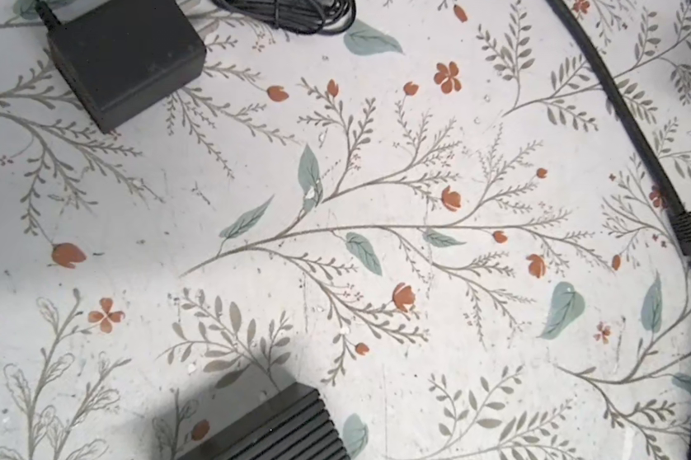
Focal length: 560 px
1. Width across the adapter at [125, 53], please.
Maybe 5.1 centimeters.
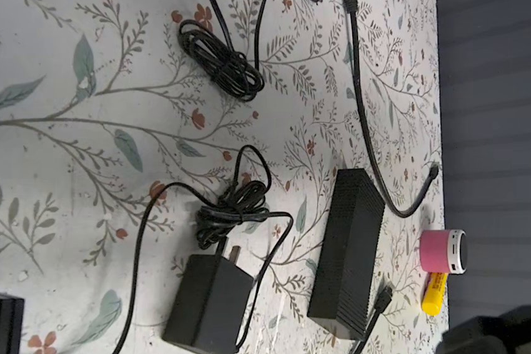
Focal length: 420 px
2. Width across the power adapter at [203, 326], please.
Maybe 3.9 centimeters.
